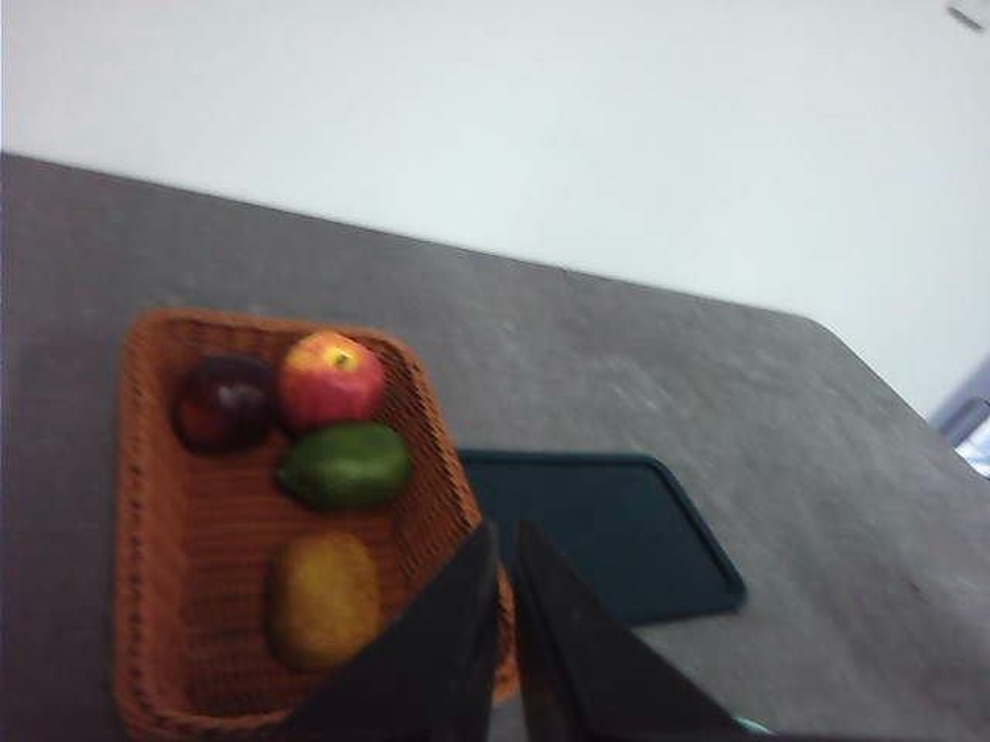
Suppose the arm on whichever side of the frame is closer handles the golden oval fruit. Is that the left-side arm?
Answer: Yes.
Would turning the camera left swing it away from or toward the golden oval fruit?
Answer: Toward.
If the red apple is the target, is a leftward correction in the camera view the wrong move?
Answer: No.
